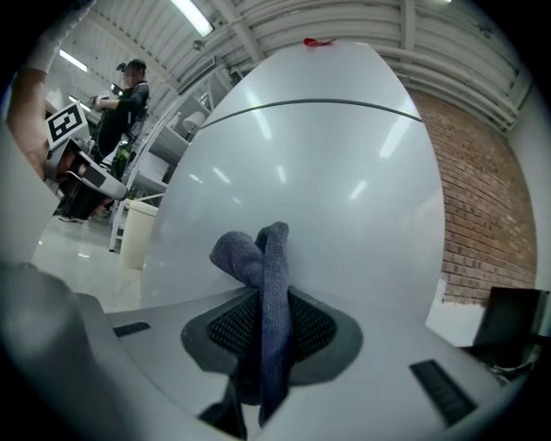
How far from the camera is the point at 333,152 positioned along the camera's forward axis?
13.3cm

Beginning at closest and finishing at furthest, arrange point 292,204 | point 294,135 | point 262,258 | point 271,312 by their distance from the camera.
1. point 271,312
2. point 262,258
3. point 292,204
4. point 294,135

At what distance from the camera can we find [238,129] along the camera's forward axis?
0.209 m

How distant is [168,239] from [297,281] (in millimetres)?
249

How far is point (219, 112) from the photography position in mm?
284

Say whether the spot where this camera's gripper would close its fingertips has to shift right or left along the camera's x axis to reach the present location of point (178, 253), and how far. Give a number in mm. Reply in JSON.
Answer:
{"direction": "left", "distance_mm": 156}

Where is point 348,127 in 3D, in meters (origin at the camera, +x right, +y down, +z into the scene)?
(0.094, -0.124, 0.134)

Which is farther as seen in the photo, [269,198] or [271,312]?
[269,198]

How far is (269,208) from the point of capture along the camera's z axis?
0.473 feet

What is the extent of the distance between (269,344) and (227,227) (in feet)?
0.427

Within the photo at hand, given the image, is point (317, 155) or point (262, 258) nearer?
point (262, 258)

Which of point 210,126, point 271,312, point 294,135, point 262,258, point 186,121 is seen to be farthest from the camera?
point 186,121

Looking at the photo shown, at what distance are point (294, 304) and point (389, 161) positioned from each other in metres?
0.172

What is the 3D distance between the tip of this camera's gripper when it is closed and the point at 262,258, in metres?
0.024

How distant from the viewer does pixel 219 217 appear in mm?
168

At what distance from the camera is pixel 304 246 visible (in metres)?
0.121

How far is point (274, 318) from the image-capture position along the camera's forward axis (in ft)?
0.246

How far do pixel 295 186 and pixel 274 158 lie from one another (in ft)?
0.180

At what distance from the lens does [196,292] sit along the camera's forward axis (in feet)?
0.504

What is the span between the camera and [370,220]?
0.345ft

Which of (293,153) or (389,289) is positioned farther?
(293,153)

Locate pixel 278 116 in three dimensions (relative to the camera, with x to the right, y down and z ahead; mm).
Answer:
(5, -176, 181)

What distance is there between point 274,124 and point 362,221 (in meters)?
0.190

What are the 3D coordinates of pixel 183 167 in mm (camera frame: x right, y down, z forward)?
(-218, -133, 260)

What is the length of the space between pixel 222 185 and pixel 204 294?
0.508ft

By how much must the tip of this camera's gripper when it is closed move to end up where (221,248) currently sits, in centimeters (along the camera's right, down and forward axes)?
(-4.5, -2.9, 1.4)

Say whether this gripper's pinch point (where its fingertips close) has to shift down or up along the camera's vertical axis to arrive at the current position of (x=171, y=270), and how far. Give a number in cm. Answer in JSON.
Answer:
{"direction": "down", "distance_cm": 2.9}
